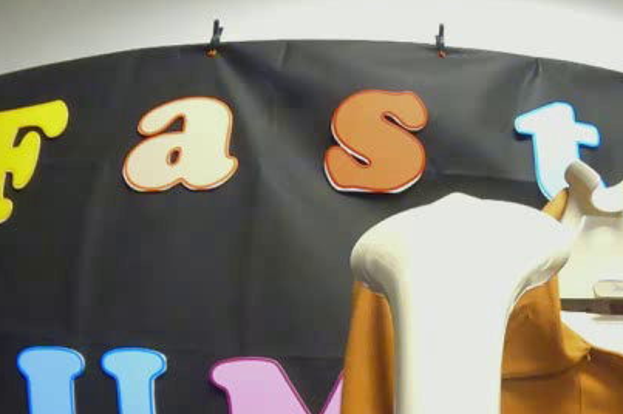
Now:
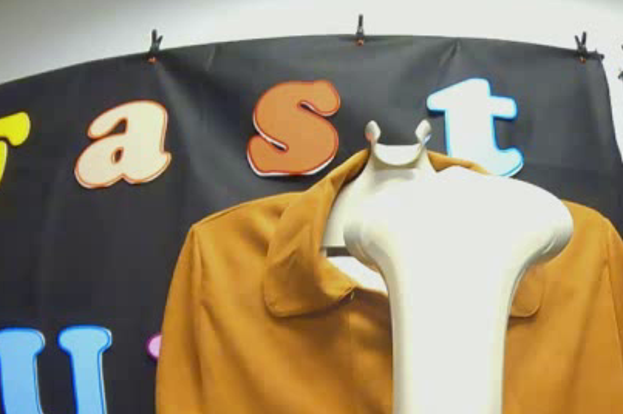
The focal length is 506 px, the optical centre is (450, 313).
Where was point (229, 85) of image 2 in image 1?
[302, 88]
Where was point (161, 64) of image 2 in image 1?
[223, 58]
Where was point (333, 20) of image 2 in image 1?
[410, 28]
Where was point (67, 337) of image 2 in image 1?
[112, 360]
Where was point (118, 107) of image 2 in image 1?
[174, 102]
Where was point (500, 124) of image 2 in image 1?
[584, 152]
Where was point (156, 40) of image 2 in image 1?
[218, 32]
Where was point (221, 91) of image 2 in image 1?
[293, 94]
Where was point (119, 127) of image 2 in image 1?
[176, 125]
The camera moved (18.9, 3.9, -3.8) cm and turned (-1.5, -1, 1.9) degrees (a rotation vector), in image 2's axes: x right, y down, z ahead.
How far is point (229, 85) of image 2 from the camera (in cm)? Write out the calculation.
Match in image 1: (302, 88)
Lens distortion: too large to triangulate
Estimated depth: about 94.7 cm
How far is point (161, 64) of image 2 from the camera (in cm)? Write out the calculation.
Match in image 1: (223, 58)
Lens distortion: too large to triangulate
Estimated depth: about 91.3 cm
